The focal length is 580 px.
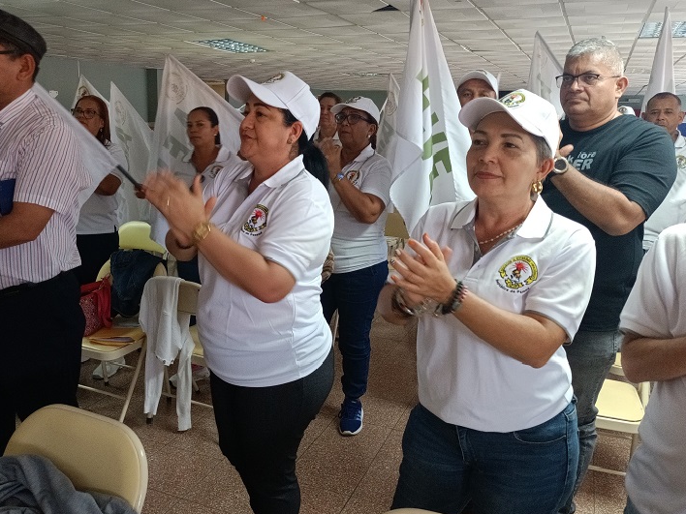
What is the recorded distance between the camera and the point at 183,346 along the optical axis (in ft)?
9.03

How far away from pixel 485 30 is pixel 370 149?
5.21 meters

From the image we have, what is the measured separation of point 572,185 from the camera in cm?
159

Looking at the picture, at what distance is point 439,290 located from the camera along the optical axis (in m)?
1.16

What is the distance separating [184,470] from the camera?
2538 mm

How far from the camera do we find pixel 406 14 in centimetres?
642

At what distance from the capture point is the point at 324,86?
18032 mm

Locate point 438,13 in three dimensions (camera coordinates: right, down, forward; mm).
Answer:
(1017, -2610, 6311)

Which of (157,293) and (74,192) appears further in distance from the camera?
(157,293)

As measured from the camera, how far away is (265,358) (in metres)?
1.56

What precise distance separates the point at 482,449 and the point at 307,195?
29.4 inches

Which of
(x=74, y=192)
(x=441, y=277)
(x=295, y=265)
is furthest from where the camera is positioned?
(x=74, y=192)

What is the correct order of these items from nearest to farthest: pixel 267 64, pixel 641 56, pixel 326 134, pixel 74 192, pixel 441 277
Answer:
1. pixel 441 277
2. pixel 74 192
3. pixel 326 134
4. pixel 641 56
5. pixel 267 64

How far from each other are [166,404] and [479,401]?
2.32 m

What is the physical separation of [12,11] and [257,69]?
20.8 ft

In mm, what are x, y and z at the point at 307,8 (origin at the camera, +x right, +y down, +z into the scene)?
(-386, -2705, 6349)

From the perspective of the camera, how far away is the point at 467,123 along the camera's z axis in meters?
1.42

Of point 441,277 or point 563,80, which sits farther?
point 563,80

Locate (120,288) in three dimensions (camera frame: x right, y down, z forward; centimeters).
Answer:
(-113, 16, 292)

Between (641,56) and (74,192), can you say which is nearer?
(74,192)

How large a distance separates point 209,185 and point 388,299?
0.71 metres

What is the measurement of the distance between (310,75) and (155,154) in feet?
36.9

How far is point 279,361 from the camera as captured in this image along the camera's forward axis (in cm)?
157
